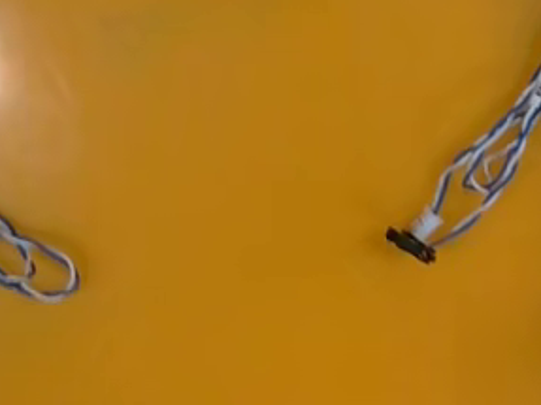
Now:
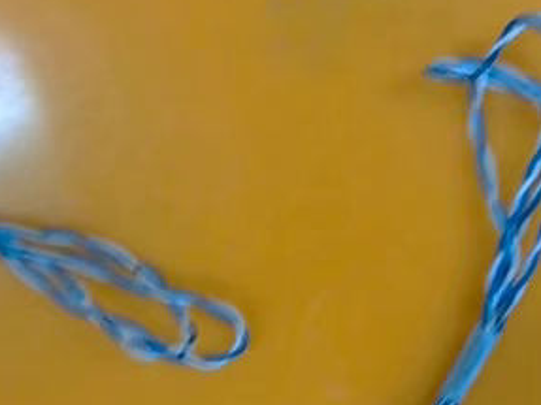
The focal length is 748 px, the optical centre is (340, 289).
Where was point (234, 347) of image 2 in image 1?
[68, 286]
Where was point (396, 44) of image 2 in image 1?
[198, 57]
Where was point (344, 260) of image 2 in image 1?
[155, 224]
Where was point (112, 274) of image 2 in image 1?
out of view
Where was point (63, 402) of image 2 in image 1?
out of view
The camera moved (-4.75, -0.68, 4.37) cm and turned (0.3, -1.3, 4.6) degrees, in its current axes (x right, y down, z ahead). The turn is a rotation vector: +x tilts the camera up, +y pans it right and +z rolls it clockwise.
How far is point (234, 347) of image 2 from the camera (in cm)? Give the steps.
Match in image 1: (68, 286)
Lens distortion: small
Without the rotation = (68, 286) rotated by (-0.3, 1.3, -4.6) degrees = (88, 311)
Shift in x = 88 − 234 = -146 px
Pixels from centre = 88 − 340 = -252 px
Depth = (focal length × move right − pixels from centre × move ahead) / shift = (748 × (-4.75) − (-252) × 4.37) / (-146) = (-3553 − (-1101.24)) / (-146) = -2451.76 / (-146) = 16.8 cm
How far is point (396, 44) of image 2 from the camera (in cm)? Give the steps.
Match in image 1: (198, 57)
Lens distortion: small
Without the rotation = (198, 57) rotated by (-0.3, 1.3, -4.6) degrees = (198, 74)
Shift in x = 198 − 396 = -198 px
Pixels from centre = 198 − 340 = -142 px
Depth = (focal length × move right − pixels from centre × move ahead) / shift = (748 × (-4.75) − (-142) × 4.37) / (-198) = (-3553 − (-620.54)) / (-198) = -2932.46 / (-198) = 14.8 cm
